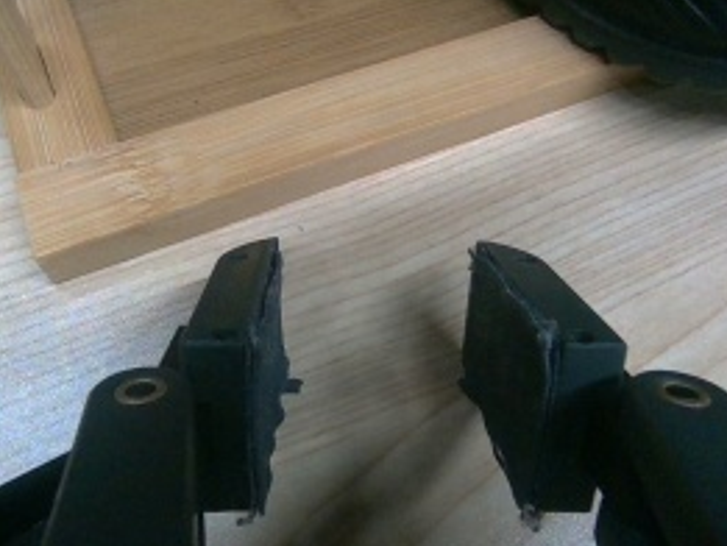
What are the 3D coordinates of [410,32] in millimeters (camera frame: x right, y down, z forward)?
(11, -57, 144)

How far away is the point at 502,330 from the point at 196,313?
0.040 meters

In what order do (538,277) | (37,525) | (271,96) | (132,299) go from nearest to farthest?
(37,525) → (538,277) → (132,299) → (271,96)

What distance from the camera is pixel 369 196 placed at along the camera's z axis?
0.415ft

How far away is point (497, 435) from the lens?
0.085 metres

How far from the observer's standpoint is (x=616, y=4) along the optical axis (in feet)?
0.413

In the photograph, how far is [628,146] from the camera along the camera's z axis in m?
0.139

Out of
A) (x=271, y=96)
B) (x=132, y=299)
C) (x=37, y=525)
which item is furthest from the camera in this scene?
(x=271, y=96)

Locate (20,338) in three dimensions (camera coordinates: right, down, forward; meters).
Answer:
(-0.062, 0.012, 0.105)

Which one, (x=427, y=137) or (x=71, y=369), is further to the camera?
(x=427, y=137)

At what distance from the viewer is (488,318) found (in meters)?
0.087

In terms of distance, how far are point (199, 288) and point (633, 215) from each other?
9.0 cm

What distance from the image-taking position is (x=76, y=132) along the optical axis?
0.382 feet

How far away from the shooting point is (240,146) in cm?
11.7

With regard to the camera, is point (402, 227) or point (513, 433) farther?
point (402, 227)

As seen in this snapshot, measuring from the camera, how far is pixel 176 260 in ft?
0.378

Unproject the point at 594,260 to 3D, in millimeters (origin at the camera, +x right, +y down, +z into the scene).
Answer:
(46, -2, 124)

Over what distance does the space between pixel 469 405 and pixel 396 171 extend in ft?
0.170

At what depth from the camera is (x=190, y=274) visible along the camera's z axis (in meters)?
0.114

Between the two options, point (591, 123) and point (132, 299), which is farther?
point (591, 123)

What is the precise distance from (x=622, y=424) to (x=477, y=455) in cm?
3.9

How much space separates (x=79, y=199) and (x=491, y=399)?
0.264 feet
